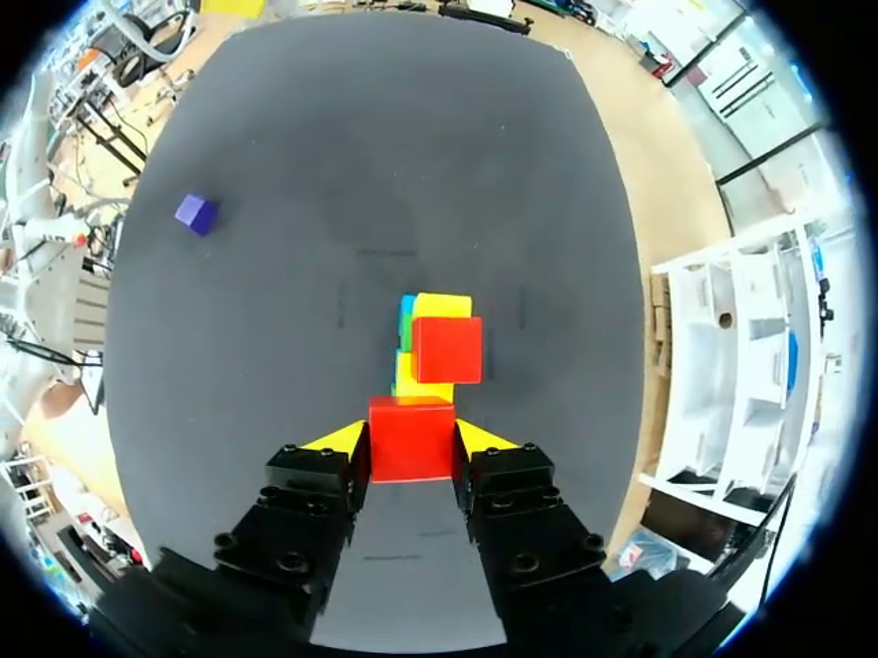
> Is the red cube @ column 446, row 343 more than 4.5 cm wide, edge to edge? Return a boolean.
False
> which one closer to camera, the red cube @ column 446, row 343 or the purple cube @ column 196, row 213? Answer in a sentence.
The red cube is closer.
